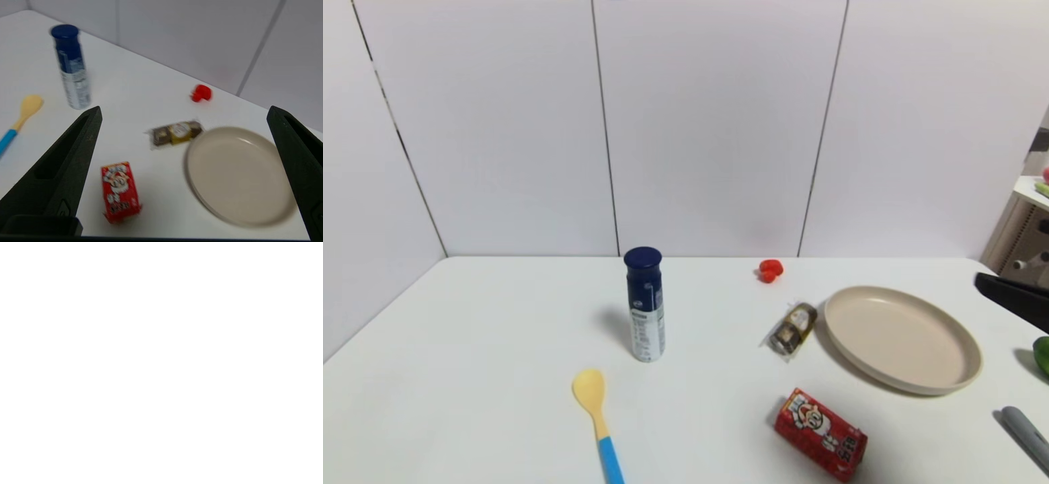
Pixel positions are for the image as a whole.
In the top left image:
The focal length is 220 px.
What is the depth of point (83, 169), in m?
0.100
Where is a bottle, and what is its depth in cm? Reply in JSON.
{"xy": [71, 67], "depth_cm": 40.8}
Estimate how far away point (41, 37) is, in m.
0.679
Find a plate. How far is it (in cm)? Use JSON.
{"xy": [239, 174], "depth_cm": 43.1}
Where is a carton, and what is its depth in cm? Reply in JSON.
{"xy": [119, 191], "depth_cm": 35.0}
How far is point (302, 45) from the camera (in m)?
0.456
